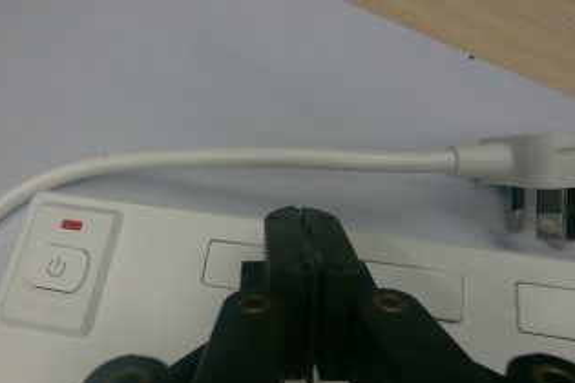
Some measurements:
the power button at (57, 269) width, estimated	0.012 m.
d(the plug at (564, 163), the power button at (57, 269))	0.150 m.
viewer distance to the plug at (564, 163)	0.111 m.
